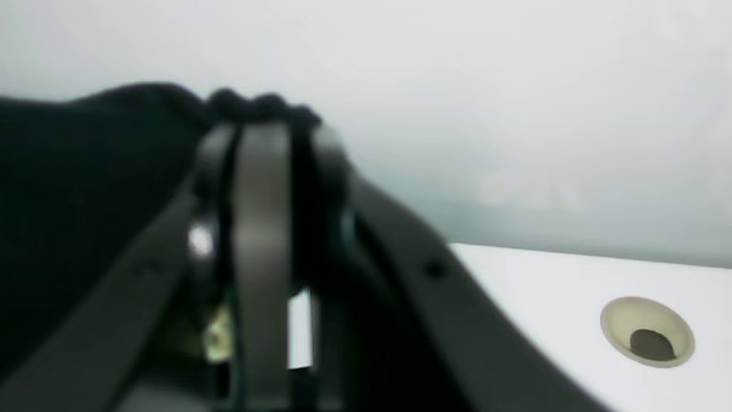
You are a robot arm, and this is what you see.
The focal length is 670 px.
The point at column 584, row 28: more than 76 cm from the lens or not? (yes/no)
No
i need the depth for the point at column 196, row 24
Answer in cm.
54.4 cm, roughly.
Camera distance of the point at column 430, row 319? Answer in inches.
About 3.0 in from the camera.
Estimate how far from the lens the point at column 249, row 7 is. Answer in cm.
The camera is 53.4 cm from the point at column 249, row 7.
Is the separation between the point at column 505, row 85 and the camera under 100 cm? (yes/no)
Yes
